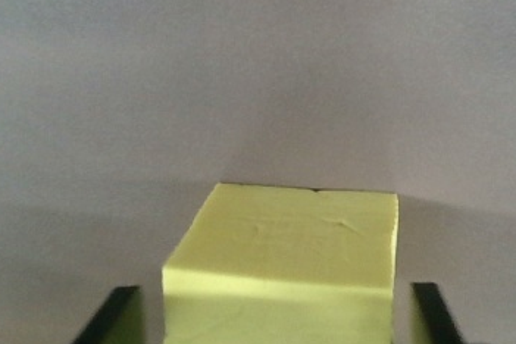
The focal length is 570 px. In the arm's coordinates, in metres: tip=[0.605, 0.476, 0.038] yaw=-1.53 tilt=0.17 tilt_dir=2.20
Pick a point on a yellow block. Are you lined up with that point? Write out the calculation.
Yellow block: pixel (285, 315)
Going straight down, the gripper lands at: (276, 303)
Error right in the image ≈ 0.008 m
Error up in the image ≈ 0.013 m, after correcting for the viewing angle (in raw pixels, the point is below the landing spot)
Image right, in the arm's axes = (cos(yaw), sin(yaw)) = (cos(-1.53), sin(-1.53)) = (0.041, -0.999)
Image up, in the arm's axes = (-sin(yaw), cos(yaw)) = (0.999, 0.041)
Move = error right × image right + error up × image up = 0.008 × (0.041, -0.999) + 0.013 × (0.999, 0.041) = (0.013, -0.007) m
New position = tip + move = (0.605, 0.476) + (0.013, -0.007) = (0.618, 0.469) m
Length of the move = √(0.013² + (-0.007)²) = 0.015 m
Lined up (within 0.02 m)? 0.015 < 0.02, so yes
